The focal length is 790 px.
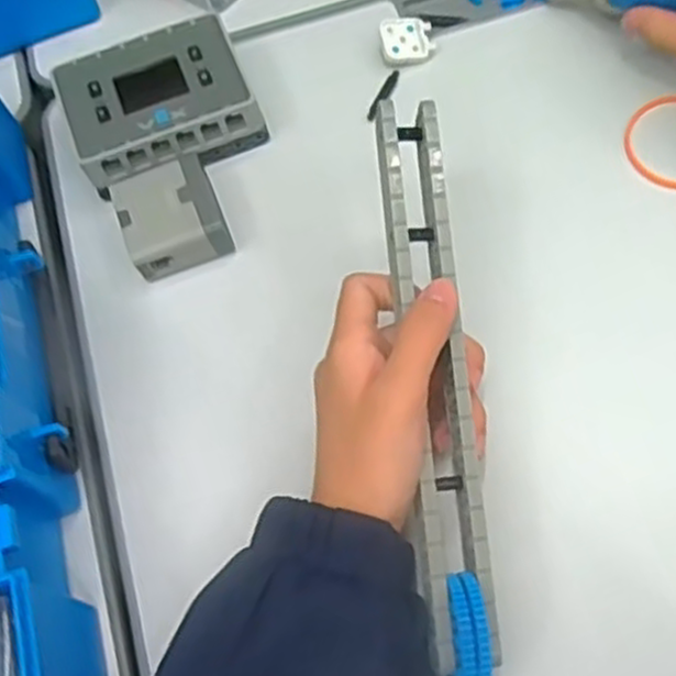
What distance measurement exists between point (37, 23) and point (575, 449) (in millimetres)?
419

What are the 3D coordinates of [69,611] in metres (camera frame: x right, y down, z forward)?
(-0.118, 0.122, 0.357)

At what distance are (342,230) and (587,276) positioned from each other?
0.136m

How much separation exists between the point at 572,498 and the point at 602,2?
289 mm

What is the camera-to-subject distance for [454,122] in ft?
1.492

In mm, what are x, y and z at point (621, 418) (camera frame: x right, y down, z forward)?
(135, 38, 358)

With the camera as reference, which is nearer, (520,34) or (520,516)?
(520,516)

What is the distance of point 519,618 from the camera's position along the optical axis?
0.331 meters

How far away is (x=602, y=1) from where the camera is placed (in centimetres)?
45.3

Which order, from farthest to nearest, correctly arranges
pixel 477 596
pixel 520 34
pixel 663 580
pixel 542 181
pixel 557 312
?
1. pixel 520 34
2. pixel 542 181
3. pixel 557 312
4. pixel 663 580
5. pixel 477 596

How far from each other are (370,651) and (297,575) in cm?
4.0

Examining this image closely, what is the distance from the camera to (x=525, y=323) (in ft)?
1.285

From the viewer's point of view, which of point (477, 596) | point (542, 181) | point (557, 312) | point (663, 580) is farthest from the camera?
point (542, 181)

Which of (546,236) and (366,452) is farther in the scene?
(546,236)

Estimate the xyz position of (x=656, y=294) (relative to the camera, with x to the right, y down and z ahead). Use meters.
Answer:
(0.162, -0.023, 0.386)

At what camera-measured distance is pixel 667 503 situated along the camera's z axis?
340mm

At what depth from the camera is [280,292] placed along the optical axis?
43.2 centimetres

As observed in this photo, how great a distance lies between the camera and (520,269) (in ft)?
1.335

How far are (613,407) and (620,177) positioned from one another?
13.8cm

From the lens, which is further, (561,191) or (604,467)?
(561,191)

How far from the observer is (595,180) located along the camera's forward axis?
1.395ft

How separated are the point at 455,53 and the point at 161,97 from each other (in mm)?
169

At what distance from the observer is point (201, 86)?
1.498 feet
